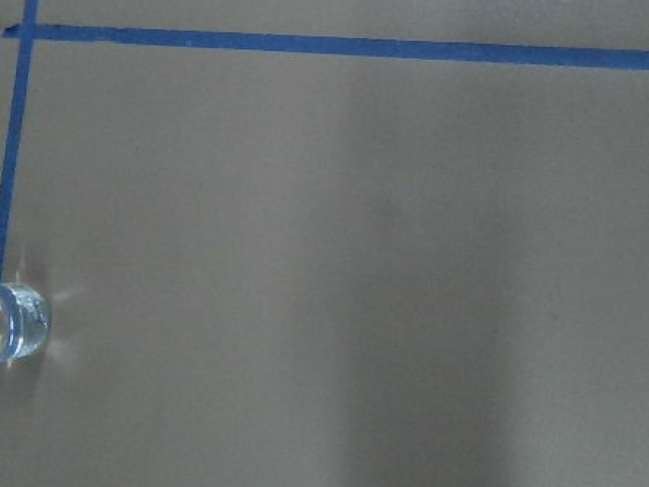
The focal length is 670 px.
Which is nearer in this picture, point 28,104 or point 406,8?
point 406,8

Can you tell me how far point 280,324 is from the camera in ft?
1.284

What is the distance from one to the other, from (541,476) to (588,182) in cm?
15.6

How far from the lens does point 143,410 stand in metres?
0.414

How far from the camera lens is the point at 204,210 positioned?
40.5cm

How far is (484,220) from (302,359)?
12.9cm

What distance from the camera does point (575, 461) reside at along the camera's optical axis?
34.8 centimetres

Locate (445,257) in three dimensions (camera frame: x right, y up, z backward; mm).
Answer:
(66, -8, -367)

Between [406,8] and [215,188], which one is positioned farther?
[215,188]

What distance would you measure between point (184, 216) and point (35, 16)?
0.166 meters

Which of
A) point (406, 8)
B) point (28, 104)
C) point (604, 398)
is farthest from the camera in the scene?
point (28, 104)

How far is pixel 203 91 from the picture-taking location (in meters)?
0.405

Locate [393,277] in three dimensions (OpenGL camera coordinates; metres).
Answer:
(0.038, -0.019, -0.374)

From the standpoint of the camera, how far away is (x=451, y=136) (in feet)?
1.201

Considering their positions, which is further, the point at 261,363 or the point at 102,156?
the point at 102,156

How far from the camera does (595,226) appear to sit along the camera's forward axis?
346mm

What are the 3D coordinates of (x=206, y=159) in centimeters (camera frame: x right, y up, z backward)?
(-7.0, 5.0, -40.5)

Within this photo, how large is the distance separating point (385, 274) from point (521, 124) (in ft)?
0.363

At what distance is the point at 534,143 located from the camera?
0.354m

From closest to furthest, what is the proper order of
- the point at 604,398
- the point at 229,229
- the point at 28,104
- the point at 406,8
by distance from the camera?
the point at 604,398 < the point at 406,8 < the point at 229,229 < the point at 28,104

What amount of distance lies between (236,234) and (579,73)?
21.2 centimetres

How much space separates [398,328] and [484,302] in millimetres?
49

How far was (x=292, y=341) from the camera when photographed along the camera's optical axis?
1.278 ft
